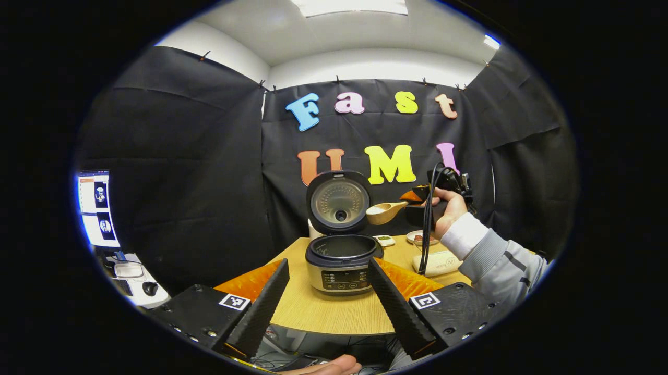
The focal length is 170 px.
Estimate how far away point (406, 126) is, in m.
1.166
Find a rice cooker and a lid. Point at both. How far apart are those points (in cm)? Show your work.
Rice cooker: at (340, 251), depth ≈ 55.4 cm
Lid: at (337, 191), depth ≈ 57.4 cm
Offset across the image ≈ 24.3 cm
Depth offset = 57.4 - 55.4 = 2.0 cm
Straight-line distance = sqrt(offset across the image^2 + depth offset^2) = sqrt(24.3^2 + 2.0^2) = 24.4 cm
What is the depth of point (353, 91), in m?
1.232
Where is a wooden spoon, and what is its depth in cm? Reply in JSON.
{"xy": [381, 212], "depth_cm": 42.6}
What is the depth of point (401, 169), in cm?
114.9
